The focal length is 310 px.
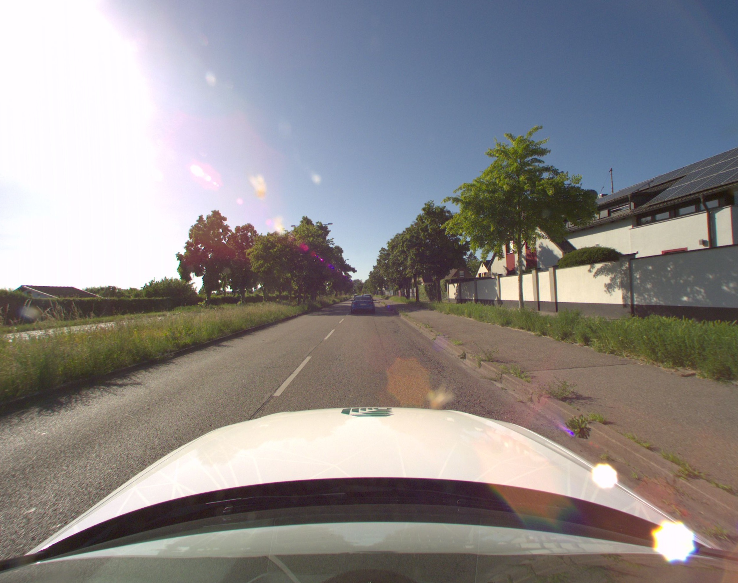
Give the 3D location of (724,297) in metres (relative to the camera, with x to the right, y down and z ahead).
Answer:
(8.73, 0.13, 7.81)

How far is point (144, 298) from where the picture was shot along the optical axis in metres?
40.4

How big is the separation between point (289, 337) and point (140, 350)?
16.0 feet

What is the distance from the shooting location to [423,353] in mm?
8027

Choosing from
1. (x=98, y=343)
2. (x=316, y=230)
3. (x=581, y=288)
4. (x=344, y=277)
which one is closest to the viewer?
(x=98, y=343)

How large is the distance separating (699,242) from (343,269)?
219 ft

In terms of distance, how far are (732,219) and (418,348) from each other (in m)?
14.3

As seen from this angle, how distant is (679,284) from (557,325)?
4.10 meters

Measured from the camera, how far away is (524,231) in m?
10.4

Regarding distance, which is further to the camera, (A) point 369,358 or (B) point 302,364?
(A) point 369,358

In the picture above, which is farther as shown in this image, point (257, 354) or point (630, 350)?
point (257, 354)

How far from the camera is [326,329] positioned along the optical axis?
14082 millimetres

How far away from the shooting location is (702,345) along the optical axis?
458cm

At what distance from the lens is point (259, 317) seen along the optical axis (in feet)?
53.6

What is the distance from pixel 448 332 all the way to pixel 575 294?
6.46 m

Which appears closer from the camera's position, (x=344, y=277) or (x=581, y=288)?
(x=581, y=288)

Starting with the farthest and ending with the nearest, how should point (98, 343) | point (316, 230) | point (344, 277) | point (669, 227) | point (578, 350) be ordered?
point (344, 277) → point (316, 230) → point (669, 227) → point (98, 343) → point (578, 350)

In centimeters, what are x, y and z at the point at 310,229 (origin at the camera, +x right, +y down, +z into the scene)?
(-654, -670, 3375)

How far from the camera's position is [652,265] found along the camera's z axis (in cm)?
967

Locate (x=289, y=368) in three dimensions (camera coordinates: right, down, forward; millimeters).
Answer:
(-1737, 1636, 6623)

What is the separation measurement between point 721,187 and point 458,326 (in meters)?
12.2

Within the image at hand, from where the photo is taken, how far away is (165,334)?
9.27m

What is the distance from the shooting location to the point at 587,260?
13825mm
